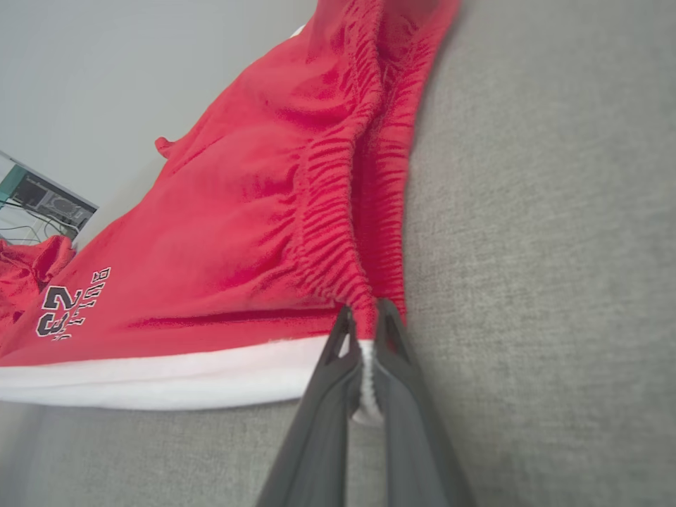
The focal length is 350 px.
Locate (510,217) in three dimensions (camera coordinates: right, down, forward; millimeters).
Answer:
(50, -10, 98)

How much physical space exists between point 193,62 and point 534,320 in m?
0.771

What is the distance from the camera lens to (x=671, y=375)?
0.059 meters

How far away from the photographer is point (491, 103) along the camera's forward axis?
12.8 cm

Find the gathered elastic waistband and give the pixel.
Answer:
(335,212)

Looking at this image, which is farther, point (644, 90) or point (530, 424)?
point (644, 90)

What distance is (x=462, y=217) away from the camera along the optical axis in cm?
10.8

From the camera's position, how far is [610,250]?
0.077 metres

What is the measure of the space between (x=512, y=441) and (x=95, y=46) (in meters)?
0.898

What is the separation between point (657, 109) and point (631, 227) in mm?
38

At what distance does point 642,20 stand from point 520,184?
0.231ft

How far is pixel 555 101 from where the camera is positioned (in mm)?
110

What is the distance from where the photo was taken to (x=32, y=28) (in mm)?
681

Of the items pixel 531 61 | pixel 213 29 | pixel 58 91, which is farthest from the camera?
pixel 58 91

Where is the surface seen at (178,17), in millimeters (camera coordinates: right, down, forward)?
(-266, -394, 618)

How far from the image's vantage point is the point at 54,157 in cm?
98.5

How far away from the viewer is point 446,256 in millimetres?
105

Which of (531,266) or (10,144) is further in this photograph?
(10,144)
